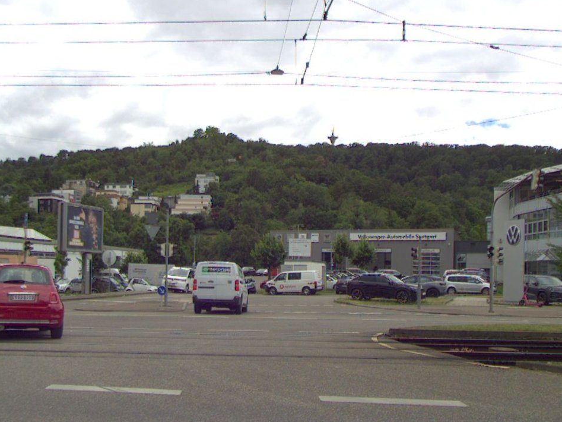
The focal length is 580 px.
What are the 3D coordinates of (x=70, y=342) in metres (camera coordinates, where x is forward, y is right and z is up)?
(9.11, -3.43, -2.05)

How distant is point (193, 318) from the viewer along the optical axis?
50.3ft

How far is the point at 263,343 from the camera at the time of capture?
957 centimetres

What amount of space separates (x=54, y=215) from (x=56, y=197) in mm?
1002

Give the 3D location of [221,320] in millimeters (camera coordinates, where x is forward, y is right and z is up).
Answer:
(14786, -1542, -2716)

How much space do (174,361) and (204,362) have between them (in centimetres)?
40

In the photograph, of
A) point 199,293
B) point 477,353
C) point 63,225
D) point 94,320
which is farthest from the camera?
point 63,225

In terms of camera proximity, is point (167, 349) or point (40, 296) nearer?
point (167, 349)

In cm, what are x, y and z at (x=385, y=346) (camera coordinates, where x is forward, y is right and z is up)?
(973, 170, -217)

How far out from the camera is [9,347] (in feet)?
26.7

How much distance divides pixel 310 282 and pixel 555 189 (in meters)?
33.5

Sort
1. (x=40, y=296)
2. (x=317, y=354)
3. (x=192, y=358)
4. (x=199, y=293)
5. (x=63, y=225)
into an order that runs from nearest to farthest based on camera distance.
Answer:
(x=192, y=358)
(x=317, y=354)
(x=40, y=296)
(x=199, y=293)
(x=63, y=225)

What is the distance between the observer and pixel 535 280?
34.5m

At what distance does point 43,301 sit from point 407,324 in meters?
9.10

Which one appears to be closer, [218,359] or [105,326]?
[218,359]

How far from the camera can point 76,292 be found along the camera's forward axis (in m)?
30.7

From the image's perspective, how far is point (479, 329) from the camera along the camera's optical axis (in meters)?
15.3

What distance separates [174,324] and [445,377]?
786 centimetres

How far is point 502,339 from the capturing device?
1255 cm

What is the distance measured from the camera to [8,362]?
266 inches

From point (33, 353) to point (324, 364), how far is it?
13.0 feet

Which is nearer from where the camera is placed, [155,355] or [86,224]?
[155,355]

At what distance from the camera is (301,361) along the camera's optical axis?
7969mm
